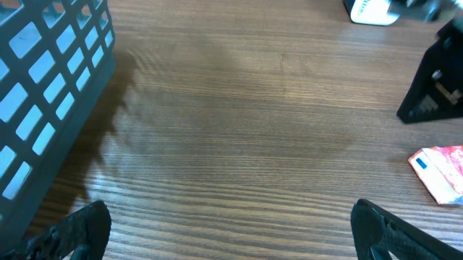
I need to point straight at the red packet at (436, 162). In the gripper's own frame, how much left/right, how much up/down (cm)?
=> The in-plane displacement from the gripper axis to the red packet at (436, 162) amounts to 20.2 centimeters to the right and 5.7 centimeters down.
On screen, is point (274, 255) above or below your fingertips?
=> In the 2D image, point (274, 255) is below the fingertips.
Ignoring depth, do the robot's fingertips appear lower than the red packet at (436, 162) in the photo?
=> Yes.
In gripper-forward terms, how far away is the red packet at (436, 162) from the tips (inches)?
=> About 4.8 inches along the axis.
